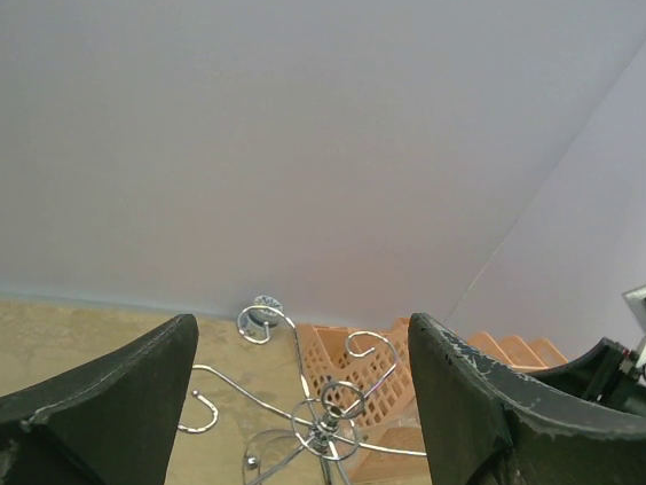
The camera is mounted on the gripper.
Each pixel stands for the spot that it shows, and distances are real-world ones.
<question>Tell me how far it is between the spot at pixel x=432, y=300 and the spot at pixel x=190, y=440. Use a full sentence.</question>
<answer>A straight line from the spot at pixel x=432, y=300 to the spot at pixel x=190, y=440 would be 701 mm long.</answer>
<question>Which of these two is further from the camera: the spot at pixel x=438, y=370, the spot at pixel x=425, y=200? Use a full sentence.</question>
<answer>Comparing how far the spot at pixel x=438, y=370 and the spot at pixel x=425, y=200 are from the camera, the farther is the spot at pixel x=425, y=200.</answer>
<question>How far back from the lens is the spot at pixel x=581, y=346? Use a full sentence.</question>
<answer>The spot at pixel x=581, y=346 appears at a camera distance of 884 mm.</answer>
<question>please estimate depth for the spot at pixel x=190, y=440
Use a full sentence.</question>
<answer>The camera sees the spot at pixel x=190, y=440 at a depth of 636 mm.</answer>
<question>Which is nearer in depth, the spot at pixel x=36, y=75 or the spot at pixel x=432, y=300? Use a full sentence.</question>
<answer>In the comparison between the spot at pixel x=36, y=75 and the spot at pixel x=432, y=300, the closer to the camera is the spot at pixel x=36, y=75.</answer>
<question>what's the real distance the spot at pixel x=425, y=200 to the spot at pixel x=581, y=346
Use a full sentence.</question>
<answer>The spot at pixel x=425, y=200 and the spot at pixel x=581, y=346 are 431 mm apart.</answer>
